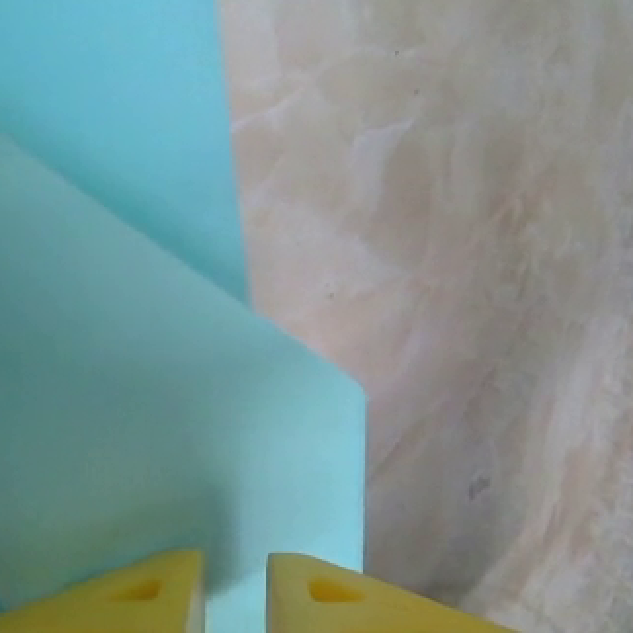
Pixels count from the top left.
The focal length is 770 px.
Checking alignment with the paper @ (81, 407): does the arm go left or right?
The answer is left.
